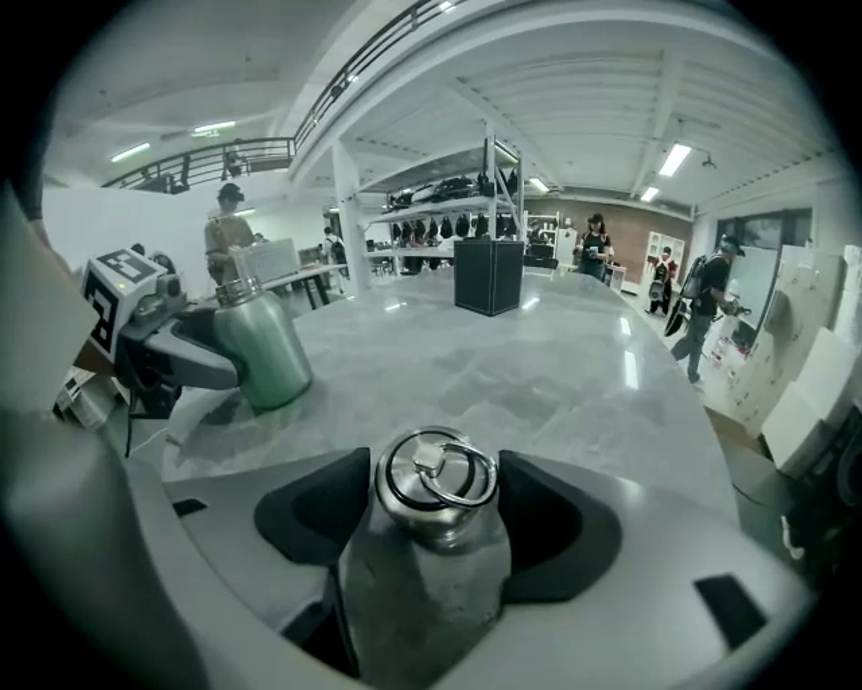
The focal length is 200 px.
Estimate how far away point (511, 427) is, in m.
0.137
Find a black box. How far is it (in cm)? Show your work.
Pixel: (489, 270)
Endpoints: (488, 241), (488, 314)
Size in the image = 314 − 241 = 73 px
Physical size ≈ 11.2 cm
Depth = focal length × physical size ÷ size in the image = 200 × 11.2 ÷ 73 = 30.7 cm
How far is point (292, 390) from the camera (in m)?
0.168
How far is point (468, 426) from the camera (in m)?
0.141
